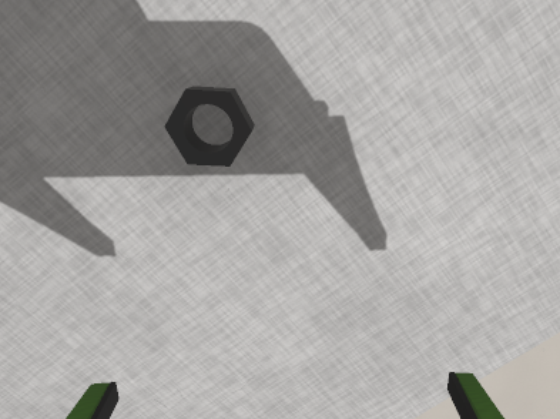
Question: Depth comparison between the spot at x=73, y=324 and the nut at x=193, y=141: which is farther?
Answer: The spot at x=73, y=324

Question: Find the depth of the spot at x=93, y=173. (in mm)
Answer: 168 mm

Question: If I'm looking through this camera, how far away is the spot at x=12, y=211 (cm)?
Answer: 17.4 cm

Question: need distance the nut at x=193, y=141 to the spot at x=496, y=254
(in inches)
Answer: 5.2 in

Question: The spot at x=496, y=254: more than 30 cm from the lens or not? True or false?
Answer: False

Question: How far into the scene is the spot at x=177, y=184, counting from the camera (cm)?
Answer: 16.9 cm

